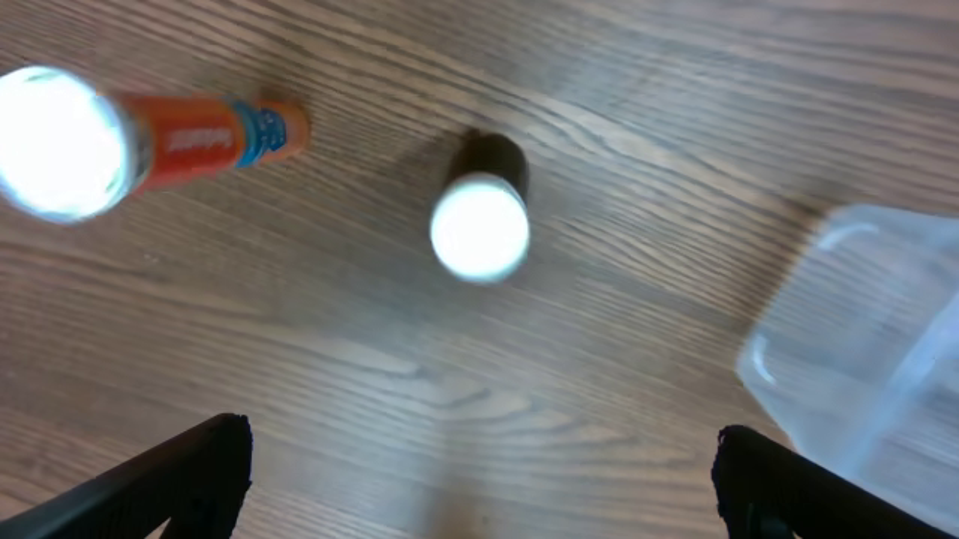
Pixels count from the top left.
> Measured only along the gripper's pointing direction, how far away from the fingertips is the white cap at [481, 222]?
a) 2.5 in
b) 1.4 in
a
